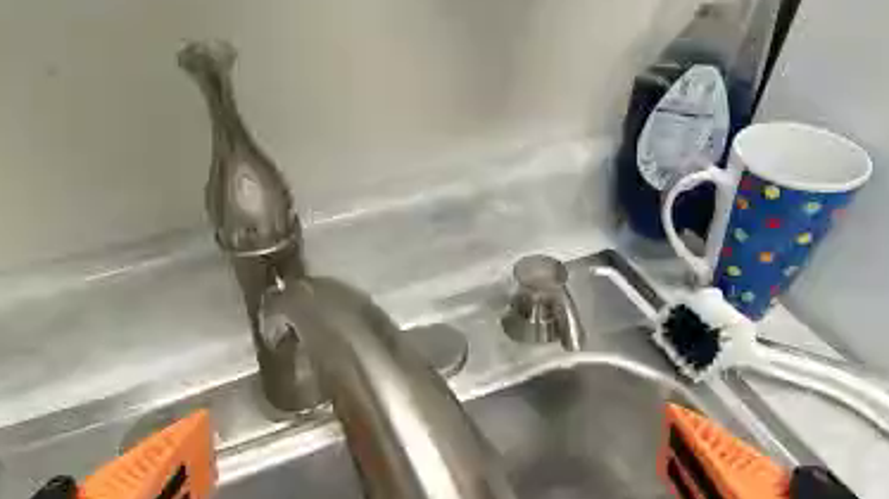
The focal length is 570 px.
**Question:** Is the blue dotted mug more than 4 cm in width? Write 1 for yes and 0 for no.
**Answer:** 1

**Question:** What depth would a depth sensor at the camera report for the white-handled brush in centimetres? Round it.
**Answer:** 41

